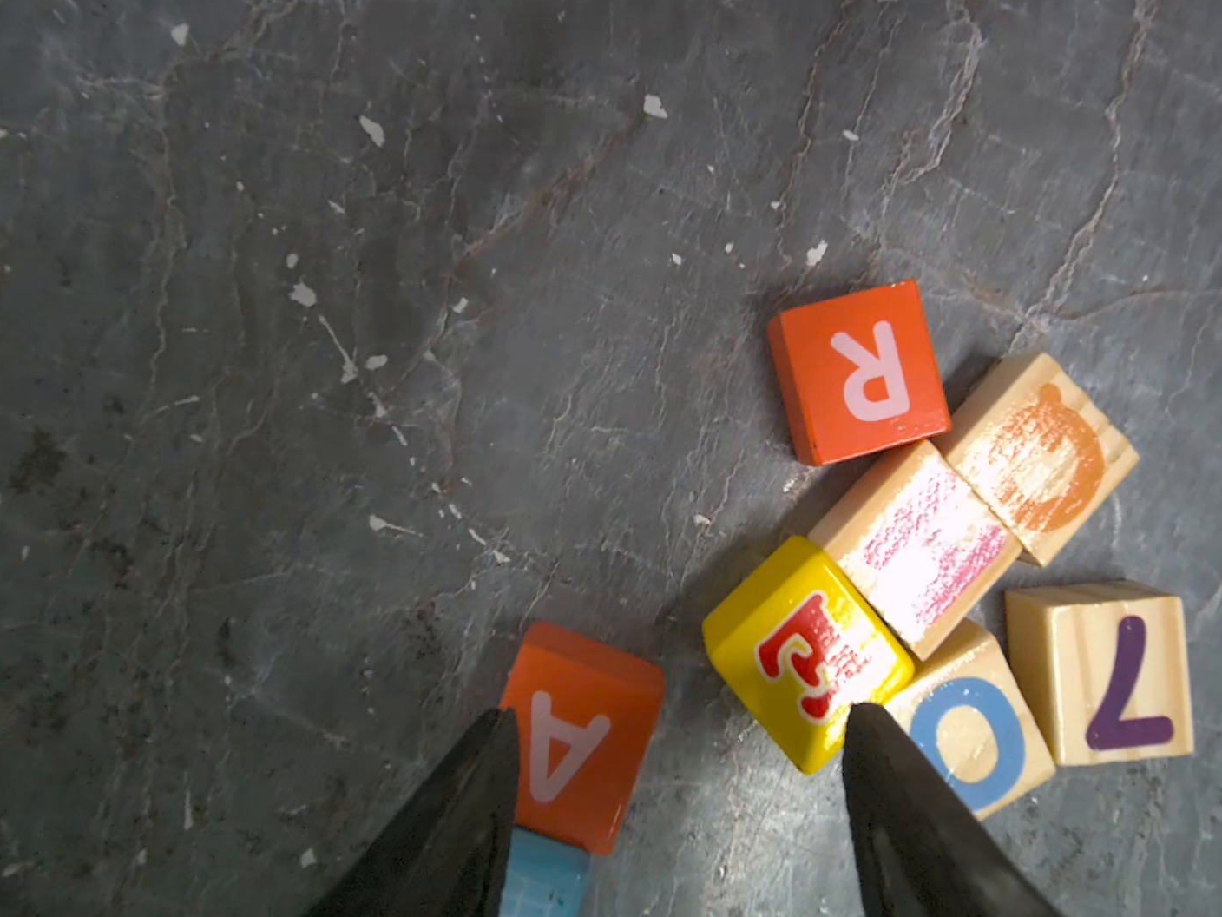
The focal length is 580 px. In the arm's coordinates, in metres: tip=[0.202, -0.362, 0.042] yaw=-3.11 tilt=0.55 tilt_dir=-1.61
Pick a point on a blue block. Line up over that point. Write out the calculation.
Blue block: pixel (542, 899)
Going straight down, the gripper lands at: (676, 681)
Gap right in the picture ≈ -0.025 m
Gap up in the picture ≈ -0.030 m
Picture right, in the arm's axes = (cos(yaw), sin(yaw)) = (cos(-3.11), sin(-3.11)) = (-1.000, -0.032)
Picture up, in the arm's axes = (-sin(yaw), cos(yaw)) = (0.032, -1.000)
Move = gap right × picture right + gap up × picture up = -0.025 × (-1.000, -0.032) + (-0.030) × (0.032, -1.000) = (0.024, 0.031) m
New position = tip + move = (0.202, -0.362) + (0.024, 0.031) = (0.226, -0.331) m
Distance to move = √(0.024² + 0.031²) = 0.039 m
Lined up before moving (within 0.02 m)? 0.039 ≥ 0.02, so no
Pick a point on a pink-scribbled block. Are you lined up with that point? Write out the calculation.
Pink-scribbled block: pixel (920, 547)
Going straight down, the gripper lands at: (676, 681)
Gap right in the picture ≈ 0.047 m
Gap up in the picture ≈ 0.029 m
Picture right, in the arm's axes = (cos(yaw), sin(yaw)) = (cos(-3.11), sin(-3.11)) = (-1.000, -0.032)
Picture up, in the arm's axes = (-sin(yaw), cos(yaw)) = (0.032, -1.000)
Move = gap right × picture right + gap up × picture up = 0.047 × (-1.000, -0.032) + 0.029 × (0.032, -1.000) = (-0.046, -0.031) m
New position = tip + move = (0.202, -0.362) + (-0.046, -0.031) = (0.156, -0.393) m
Distance to move = √((-0.046)² + (-0.031)²) = 0.055 m
Lined up (within 0.02 m)? 0.055 ≥ 0.02, so no
